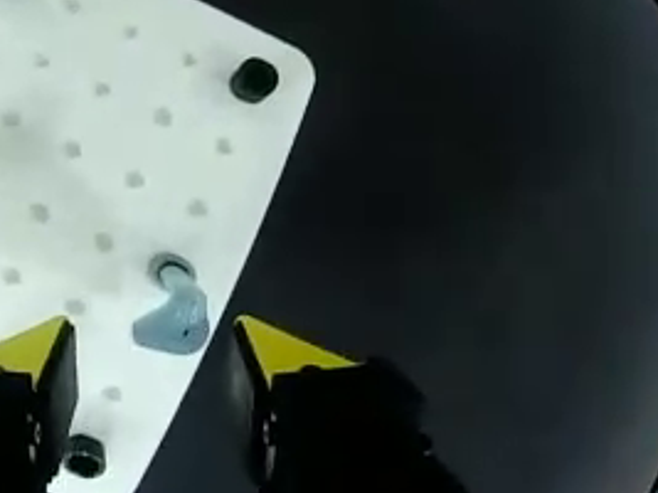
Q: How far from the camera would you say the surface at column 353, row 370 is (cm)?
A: 9.6
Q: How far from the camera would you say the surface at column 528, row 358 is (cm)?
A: 21.9
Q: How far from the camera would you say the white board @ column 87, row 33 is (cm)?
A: 13.2
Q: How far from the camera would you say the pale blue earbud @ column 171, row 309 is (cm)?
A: 11.6
